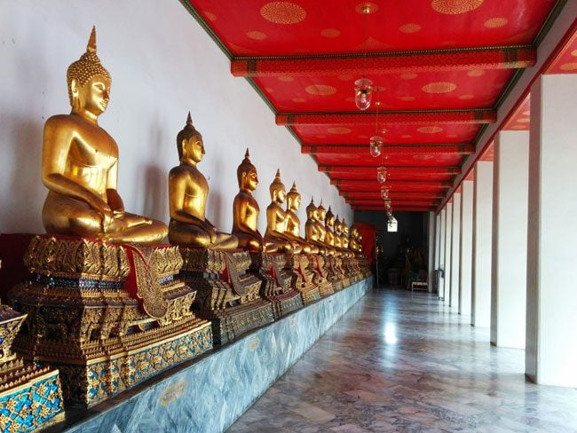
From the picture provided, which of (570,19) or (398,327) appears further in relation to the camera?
(398,327)

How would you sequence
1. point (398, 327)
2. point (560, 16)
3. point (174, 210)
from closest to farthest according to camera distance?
point (174, 210)
point (560, 16)
point (398, 327)

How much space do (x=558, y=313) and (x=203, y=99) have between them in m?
3.98

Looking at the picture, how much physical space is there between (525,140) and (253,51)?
390cm

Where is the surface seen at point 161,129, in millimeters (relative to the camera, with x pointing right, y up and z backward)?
(-1081, 734, -4227)

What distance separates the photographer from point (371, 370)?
4.55m

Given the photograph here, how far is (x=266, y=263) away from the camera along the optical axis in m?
4.64

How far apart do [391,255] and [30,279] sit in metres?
23.7

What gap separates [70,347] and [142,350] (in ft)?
1.15

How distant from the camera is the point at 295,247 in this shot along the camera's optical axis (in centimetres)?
611

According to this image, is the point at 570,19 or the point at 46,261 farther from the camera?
the point at 570,19

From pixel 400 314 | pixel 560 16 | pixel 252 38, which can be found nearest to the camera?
pixel 560 16

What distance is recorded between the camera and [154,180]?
4.17 metres

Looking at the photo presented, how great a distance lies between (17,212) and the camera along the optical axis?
8.84 feet

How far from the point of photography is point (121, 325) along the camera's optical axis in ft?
7.09

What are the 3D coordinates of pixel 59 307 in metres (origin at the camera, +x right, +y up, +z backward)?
(-0.90, -0.36, -1.95)

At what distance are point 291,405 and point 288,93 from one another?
494 centimetres

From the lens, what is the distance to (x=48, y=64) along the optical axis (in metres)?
2.91

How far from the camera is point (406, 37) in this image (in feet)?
17.0

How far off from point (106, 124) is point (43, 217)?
1.31m

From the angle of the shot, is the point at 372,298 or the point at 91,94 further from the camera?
the point at 372,298

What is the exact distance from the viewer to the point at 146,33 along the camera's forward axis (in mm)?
3965

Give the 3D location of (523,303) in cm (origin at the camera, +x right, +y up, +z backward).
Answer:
(309, -115, -656)
